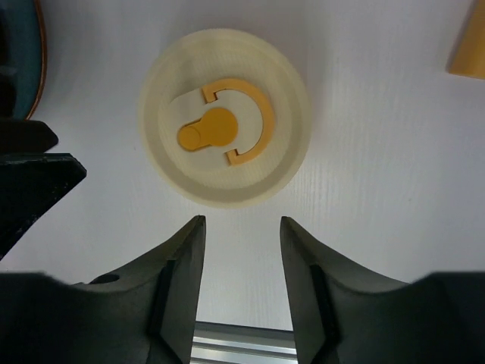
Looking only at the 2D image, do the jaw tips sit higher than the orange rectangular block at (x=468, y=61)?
No.
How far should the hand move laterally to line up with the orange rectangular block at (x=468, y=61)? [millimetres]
Should be 152 millimetres right.
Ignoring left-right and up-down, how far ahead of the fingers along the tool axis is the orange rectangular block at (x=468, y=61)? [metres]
Roughly 0.11 metres ahead of the tips.
